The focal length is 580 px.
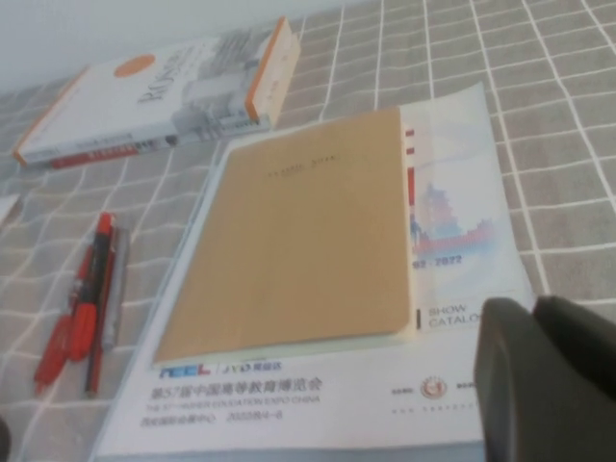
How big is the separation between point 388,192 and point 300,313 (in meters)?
0.103

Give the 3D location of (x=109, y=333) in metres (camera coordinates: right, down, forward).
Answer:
(-0.121, 0.061, 0.370)

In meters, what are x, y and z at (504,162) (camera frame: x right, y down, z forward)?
(0.139, -0.051, 0.398)

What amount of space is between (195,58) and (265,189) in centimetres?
29.9

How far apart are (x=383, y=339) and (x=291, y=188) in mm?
150

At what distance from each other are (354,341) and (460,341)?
0.163ft

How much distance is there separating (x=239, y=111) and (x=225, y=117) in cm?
1.6

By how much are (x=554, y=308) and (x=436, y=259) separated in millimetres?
212

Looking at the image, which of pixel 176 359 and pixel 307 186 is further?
pixel 307 186

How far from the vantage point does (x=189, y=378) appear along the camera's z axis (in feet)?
0.999

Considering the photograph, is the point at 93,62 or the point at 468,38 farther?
the point at 93,62

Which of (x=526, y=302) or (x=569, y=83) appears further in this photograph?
(x=569, y=83)

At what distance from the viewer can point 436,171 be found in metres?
0.380

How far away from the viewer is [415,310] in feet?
0.956

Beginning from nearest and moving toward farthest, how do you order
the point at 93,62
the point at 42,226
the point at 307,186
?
the point at 307,186 → the point at 42,226 → the point at 93,62

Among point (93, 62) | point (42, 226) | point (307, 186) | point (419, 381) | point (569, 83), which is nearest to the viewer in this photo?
point (419, 381)

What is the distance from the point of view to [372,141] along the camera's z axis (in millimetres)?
409

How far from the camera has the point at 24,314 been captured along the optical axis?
0.423m

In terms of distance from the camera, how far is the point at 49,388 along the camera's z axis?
35.6 centimetres

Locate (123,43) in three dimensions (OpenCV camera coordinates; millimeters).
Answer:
(-235, -259, 782)

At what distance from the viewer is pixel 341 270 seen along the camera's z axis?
0.319m

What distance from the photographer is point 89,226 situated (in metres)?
0.494

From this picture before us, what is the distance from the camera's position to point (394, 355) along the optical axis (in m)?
0.277
